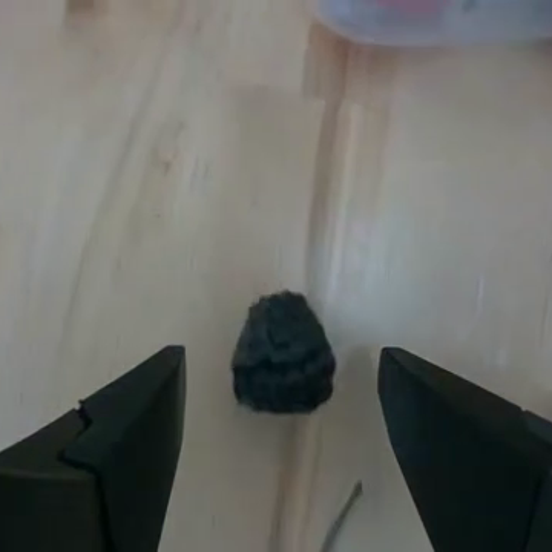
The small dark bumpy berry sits 0.004 m from the gripper's fingertips.
